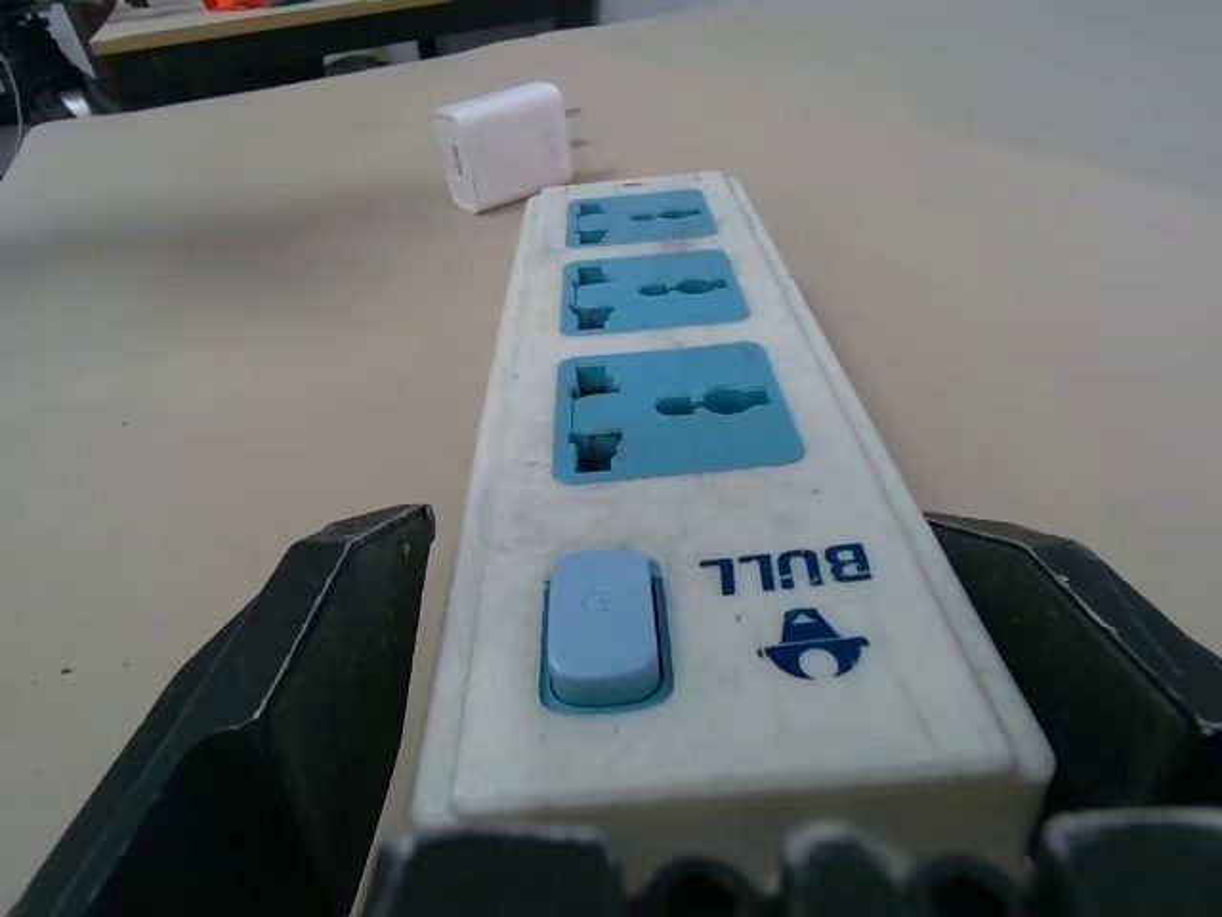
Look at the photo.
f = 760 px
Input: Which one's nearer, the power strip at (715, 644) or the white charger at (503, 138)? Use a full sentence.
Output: The nearer to the camera, of the power strip at (715, 644) and the white charger at (503, 138), is the power strip.
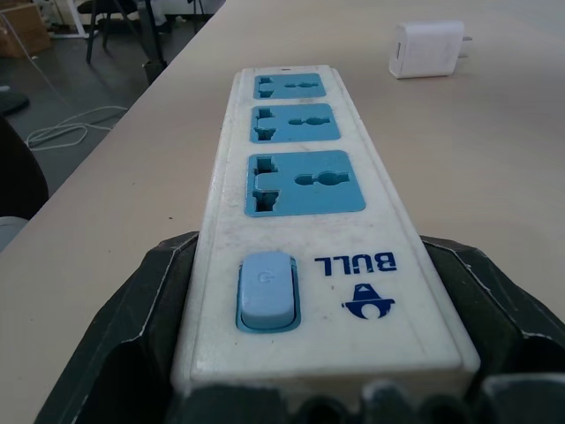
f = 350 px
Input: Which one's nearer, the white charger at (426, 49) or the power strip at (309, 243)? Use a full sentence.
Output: The nearer to the camera, of the white charger at (426, 49) and the power strip at (309, 243), is the power strip.
